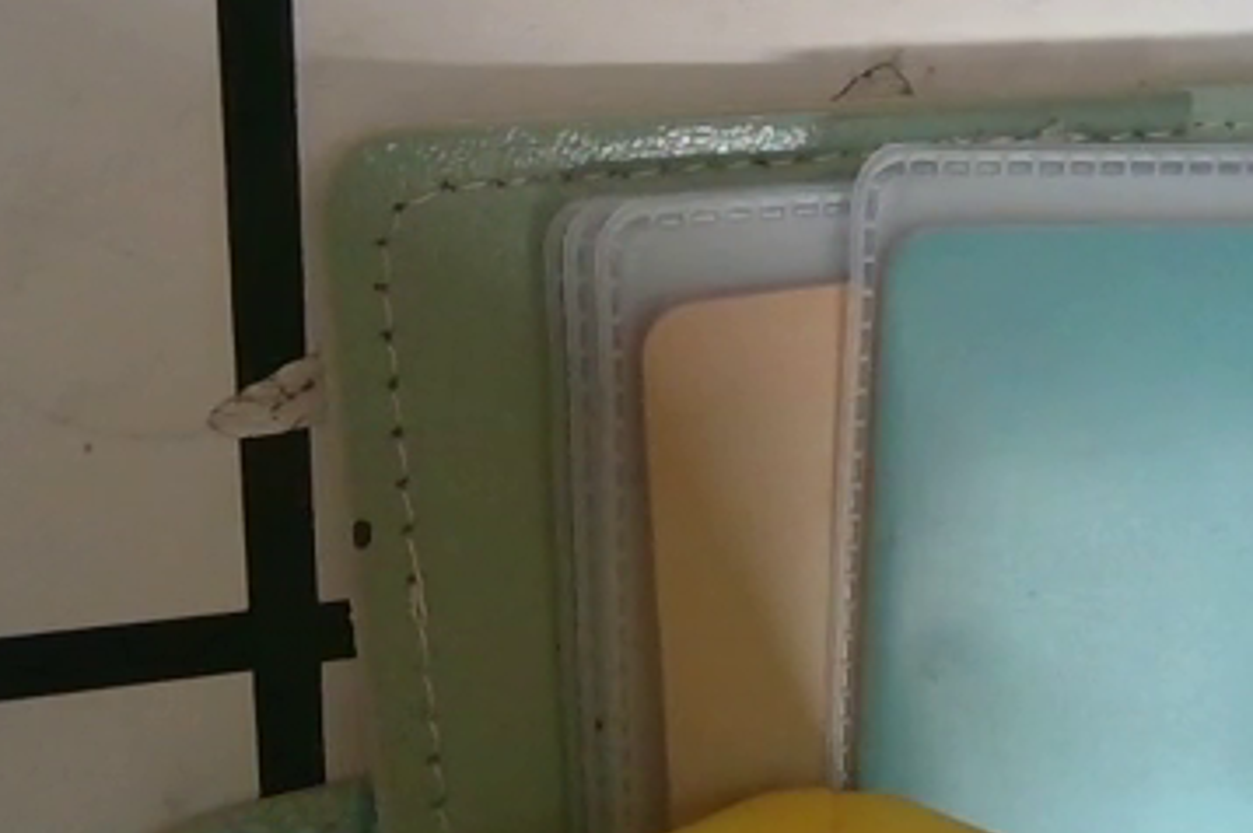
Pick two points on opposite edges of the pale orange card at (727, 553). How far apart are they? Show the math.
Real size ≈ 1.1 cm
Opposite edges: (656, 553), (831, 553)
Size in the image = 831 - 656 = 175 px
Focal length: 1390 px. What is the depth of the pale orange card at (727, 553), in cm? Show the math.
Depth = focal length × real size / size in the image = 1390 × 1.1 / 175 = 8.7 cm
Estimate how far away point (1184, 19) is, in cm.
9.7
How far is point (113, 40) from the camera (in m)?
0.072
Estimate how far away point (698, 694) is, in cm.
8.9
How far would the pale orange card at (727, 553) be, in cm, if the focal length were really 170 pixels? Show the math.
Depth = focal length × real size / size in the image = 170 × 1.1 / 175 = 1.1 cm
